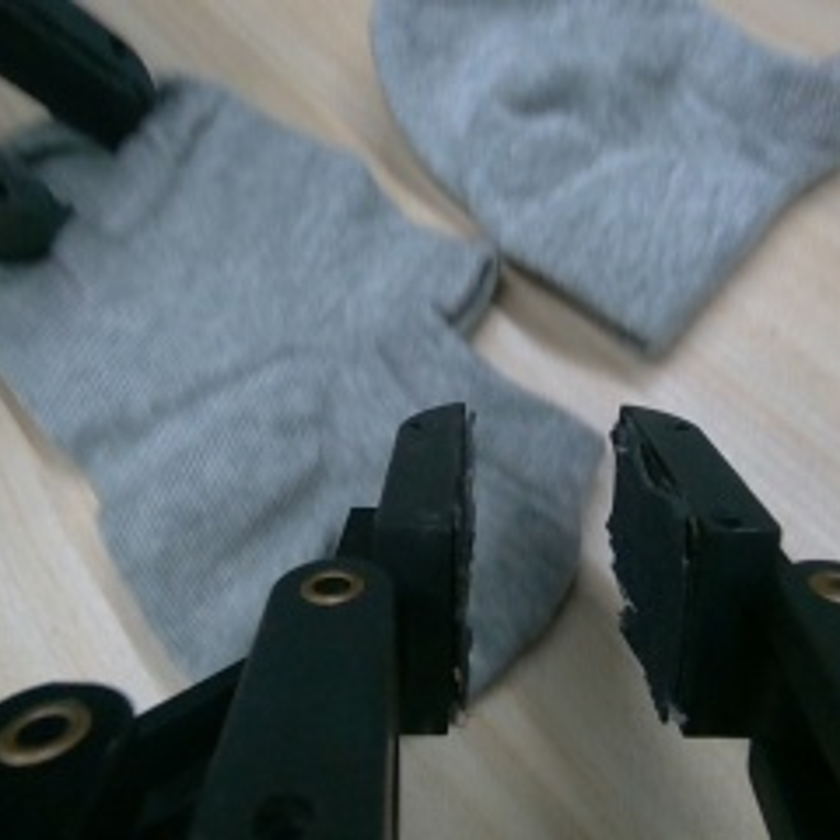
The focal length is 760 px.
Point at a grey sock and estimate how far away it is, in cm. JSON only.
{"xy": [218, 344], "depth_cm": 14.0}
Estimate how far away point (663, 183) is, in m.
0.142
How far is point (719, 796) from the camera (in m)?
0.105
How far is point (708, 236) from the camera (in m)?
0.137
